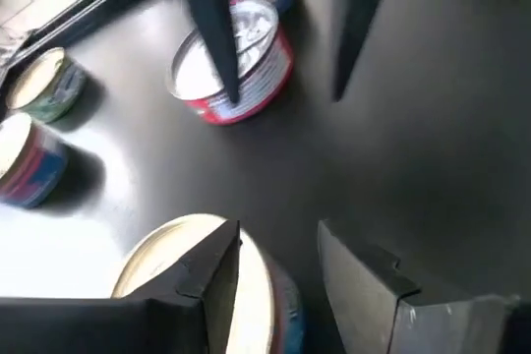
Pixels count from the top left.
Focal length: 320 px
In a top-to-bottom list of what's in the photo, would the tin lid at [248, 329] be placed after the silver-lidded can at [264, 49]?
Options: yes | no
Answer: yes
If arms enter from the left and right edges of the photo and the nearer arm always does the grasp, should the left arm take the silver-lidded tin at [47, 88]?
Options: no | yes
Answer: yes
Which side of centre would the silver-lidded tin at [47, 88] appear on in a copy of this photo wrongly mirrored left-to-right once, left or right?
Options: left | right
Answer: right
